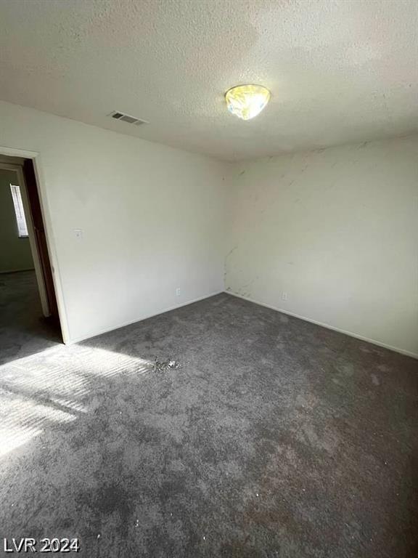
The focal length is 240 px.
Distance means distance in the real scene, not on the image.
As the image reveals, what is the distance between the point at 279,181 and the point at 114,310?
294 cm

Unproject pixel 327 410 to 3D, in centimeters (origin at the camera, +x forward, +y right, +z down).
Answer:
(195, 96, 106)

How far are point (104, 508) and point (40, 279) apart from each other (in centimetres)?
294

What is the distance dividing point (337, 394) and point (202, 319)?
1.91 meters

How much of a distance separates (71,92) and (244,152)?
7.26 ft

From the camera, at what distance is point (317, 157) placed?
3.07 metres

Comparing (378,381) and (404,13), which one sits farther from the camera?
(378,381)

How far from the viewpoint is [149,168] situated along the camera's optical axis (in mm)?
3088

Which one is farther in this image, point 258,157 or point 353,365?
point 258,157

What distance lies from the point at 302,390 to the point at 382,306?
1528 mm

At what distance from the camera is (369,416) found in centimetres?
189

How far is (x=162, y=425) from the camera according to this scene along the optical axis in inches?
69.6

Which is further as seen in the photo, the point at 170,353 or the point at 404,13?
the point at 170,353

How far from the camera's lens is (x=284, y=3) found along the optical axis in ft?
3.29

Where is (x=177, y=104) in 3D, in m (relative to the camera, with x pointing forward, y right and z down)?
(1.93, -0.25, -1.40)

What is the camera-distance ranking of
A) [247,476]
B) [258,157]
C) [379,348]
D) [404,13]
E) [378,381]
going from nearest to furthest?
1. [404,13]
2. [247,476]
3. [378,381]
4. [379,348]
5. [258,157]

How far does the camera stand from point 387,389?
218cm

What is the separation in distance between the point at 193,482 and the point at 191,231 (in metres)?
3.12

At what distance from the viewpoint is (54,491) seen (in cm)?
133

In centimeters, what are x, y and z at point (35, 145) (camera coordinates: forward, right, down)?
(222, -160, -123)

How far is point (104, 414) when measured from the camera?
1846 mm

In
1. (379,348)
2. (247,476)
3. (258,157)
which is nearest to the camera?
(247,476)

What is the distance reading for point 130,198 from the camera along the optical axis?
2.99 meters
